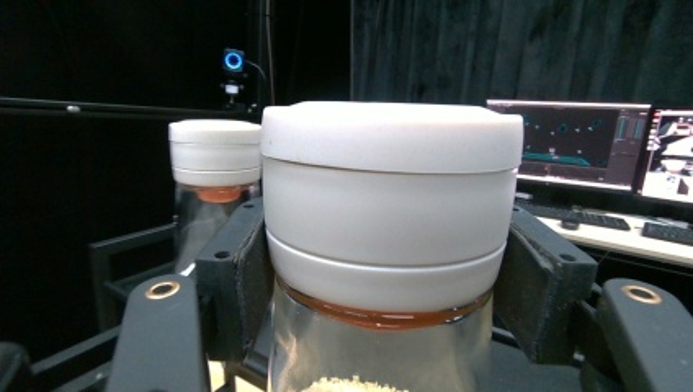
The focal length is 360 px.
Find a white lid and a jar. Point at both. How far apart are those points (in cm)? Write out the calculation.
White lid: at (406, 138), depth ≈ 5.8 cm
Jar: at (388, 175), depth ≈ 6.0 cm
Gap in the image plane ≈ 0.7 cm
Depth gap = 6.0 - 5.8 = 0.2 cm
Straight-line distance = √(gap in the image plane² + depth gap²) = √(0.7² + 0.2²) = 0.7 cm
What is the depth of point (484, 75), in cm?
202.1
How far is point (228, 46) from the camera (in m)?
1.255
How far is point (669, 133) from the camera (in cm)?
145.9
